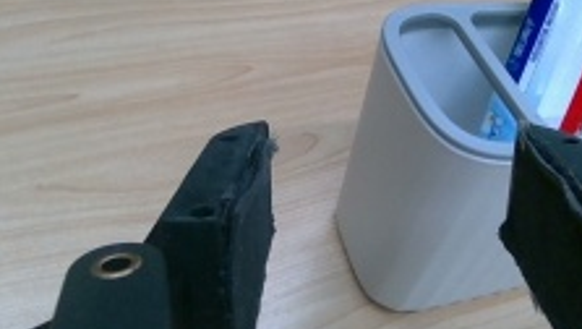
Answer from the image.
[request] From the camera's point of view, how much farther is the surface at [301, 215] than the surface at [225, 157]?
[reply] 0.189 metres more distance.
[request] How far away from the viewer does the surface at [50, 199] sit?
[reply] Estimated at 0.268 metres.
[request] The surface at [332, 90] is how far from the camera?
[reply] 0.342 metres or so.
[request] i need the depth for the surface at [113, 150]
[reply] Somewhere near 0.292 metres.
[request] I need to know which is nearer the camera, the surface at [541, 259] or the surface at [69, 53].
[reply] The surface at [541, 259] sits closer.
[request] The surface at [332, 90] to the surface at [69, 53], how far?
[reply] Close to 0.153 metres.
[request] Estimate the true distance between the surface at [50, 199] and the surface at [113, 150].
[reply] Estimated: 0.039 metres.
